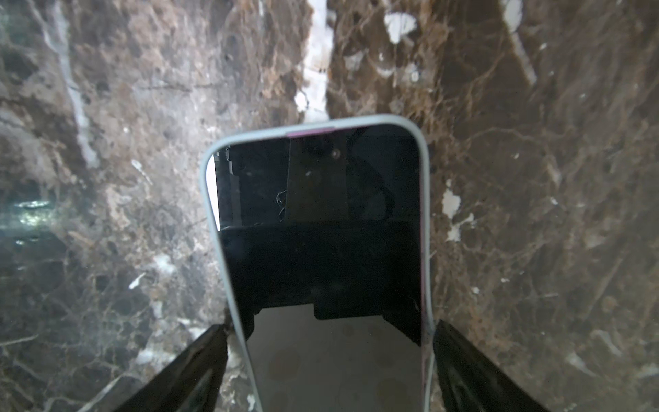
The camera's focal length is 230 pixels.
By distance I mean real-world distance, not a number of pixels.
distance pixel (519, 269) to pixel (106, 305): 18 cm
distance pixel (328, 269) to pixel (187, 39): 9 cm
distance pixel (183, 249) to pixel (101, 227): 3 cm
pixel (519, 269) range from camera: 10 cm
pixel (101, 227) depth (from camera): 9 cm
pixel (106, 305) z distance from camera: 9 cm
